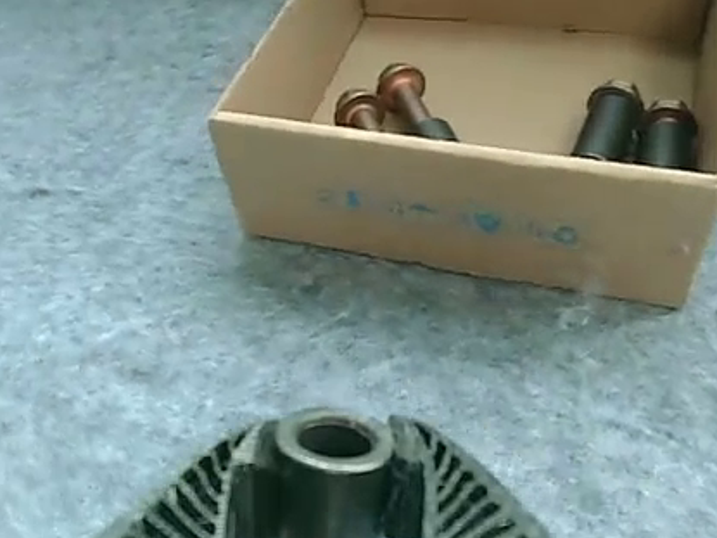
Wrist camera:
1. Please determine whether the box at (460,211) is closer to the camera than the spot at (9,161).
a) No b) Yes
b
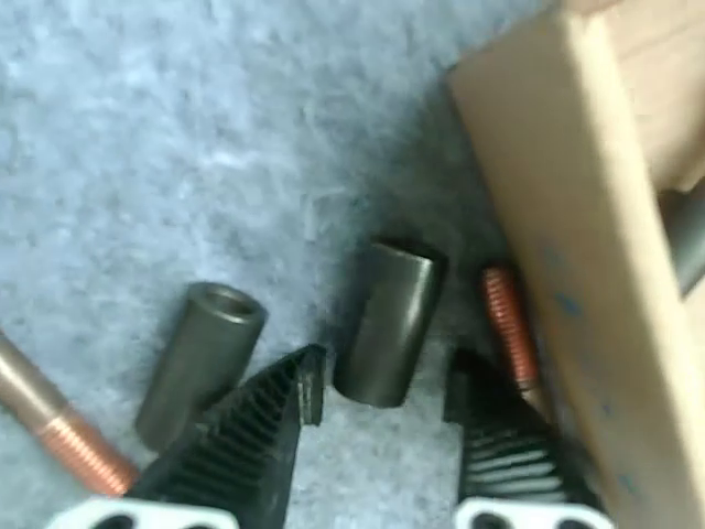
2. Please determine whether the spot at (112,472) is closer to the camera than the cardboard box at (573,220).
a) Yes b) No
b
